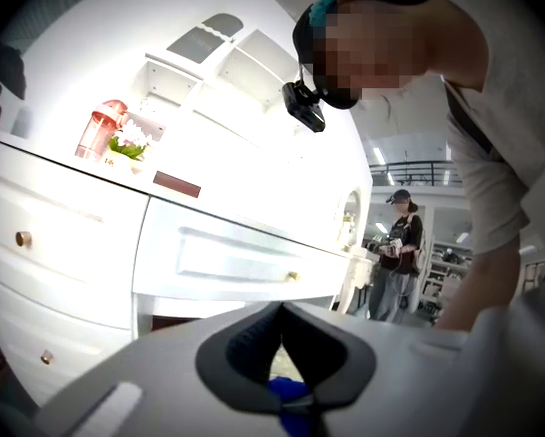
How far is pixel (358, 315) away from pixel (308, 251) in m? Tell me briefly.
Straight line: 2.280 m.
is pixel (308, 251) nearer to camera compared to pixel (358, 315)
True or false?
true
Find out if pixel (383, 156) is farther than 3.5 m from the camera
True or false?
true
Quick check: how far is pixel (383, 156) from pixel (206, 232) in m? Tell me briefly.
I'd say 6.392 m.
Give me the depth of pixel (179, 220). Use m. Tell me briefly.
Approximately 0.195 m.
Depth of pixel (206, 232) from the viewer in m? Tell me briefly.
Depth: 0.220 m.
